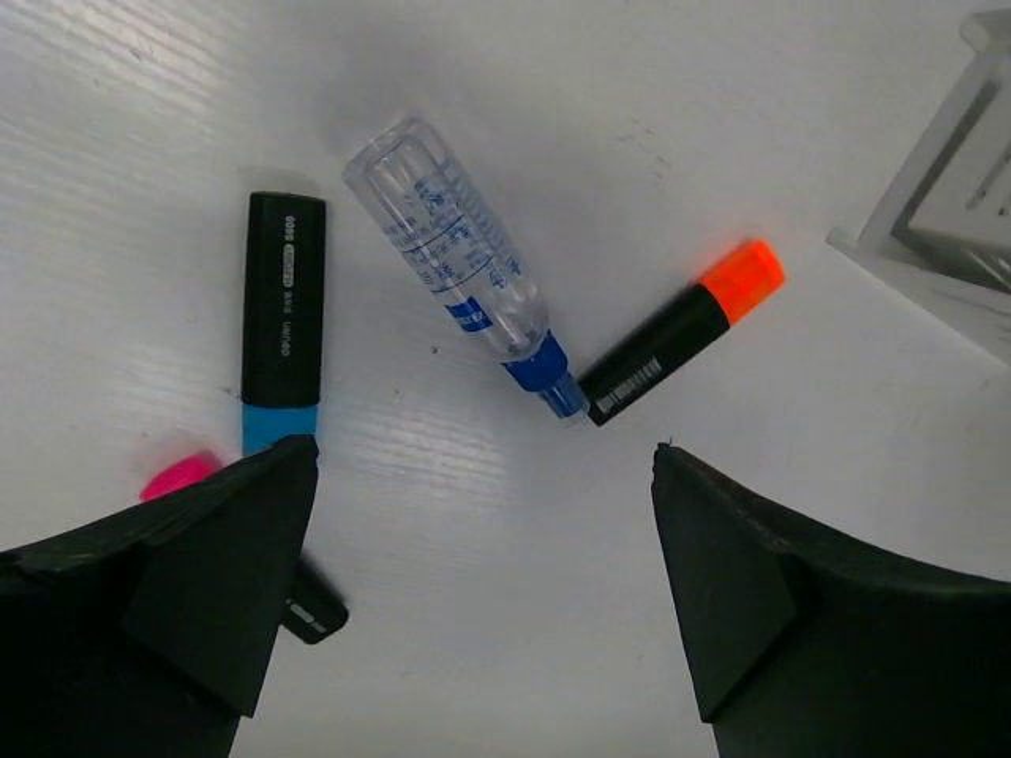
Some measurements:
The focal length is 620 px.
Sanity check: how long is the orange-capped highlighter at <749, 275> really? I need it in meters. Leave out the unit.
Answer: 0.100
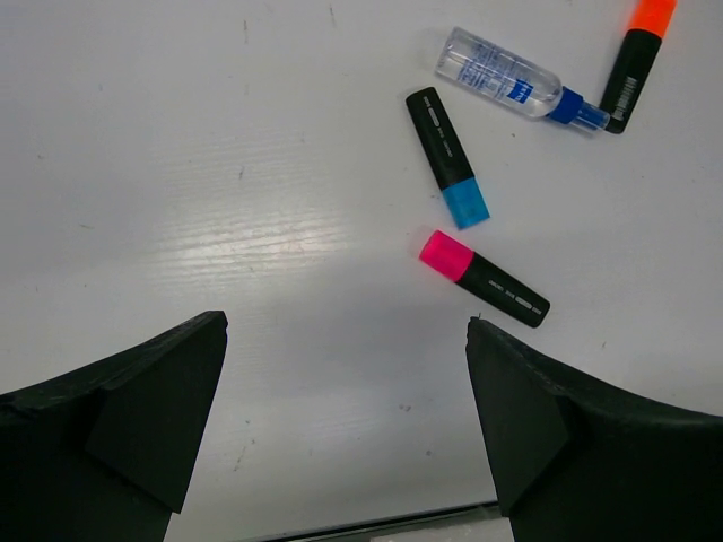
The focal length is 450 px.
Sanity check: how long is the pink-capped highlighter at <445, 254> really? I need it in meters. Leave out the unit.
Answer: 0.105
